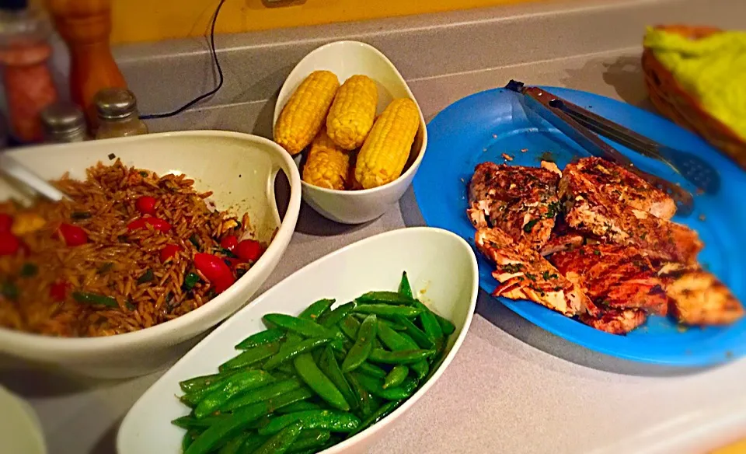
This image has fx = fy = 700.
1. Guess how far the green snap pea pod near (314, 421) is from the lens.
around 60.5 cm
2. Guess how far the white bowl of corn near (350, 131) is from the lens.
around 75.5 cm
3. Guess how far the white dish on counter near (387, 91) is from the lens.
around 85.7 cm
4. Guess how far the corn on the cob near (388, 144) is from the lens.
around 73.8 cm
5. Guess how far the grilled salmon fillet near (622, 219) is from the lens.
around 73.6 cm
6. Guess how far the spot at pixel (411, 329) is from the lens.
around 67.6 cm
